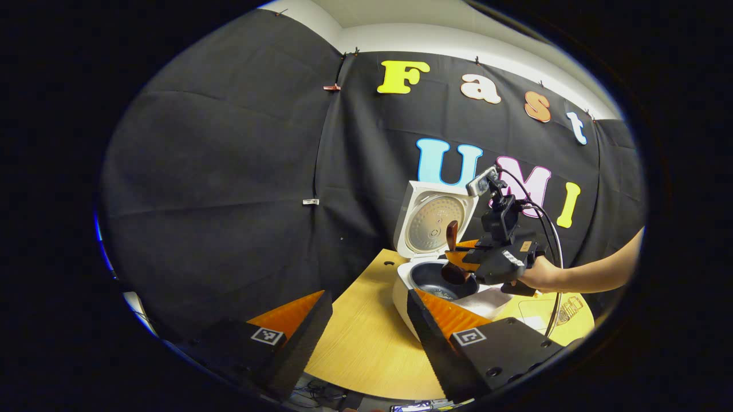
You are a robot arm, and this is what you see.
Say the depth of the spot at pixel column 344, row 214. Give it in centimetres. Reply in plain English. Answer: The distance from the camera to the spot at pixel column 344, row 214 is 96.9 centimetres.
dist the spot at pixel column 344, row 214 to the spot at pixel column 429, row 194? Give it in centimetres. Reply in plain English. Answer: The spot at pixel column 344, row 214 and the spot at pixel column 429, row 194 are 60.8 centimetres apart.
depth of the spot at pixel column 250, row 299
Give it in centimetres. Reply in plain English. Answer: The spot at pixel column 250, row 299 lies at roughly 57.3 centimetres from the camera.
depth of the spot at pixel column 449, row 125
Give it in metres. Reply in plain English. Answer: The depth of the spot at pixel column 449, row 125 is 0.750 metres.
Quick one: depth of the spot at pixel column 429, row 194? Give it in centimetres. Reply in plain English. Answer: The estimated depth of the spot at pixel column 429, row 194 from the camera is 43.1 centimetres.
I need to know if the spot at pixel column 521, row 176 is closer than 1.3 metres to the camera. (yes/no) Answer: Yes.
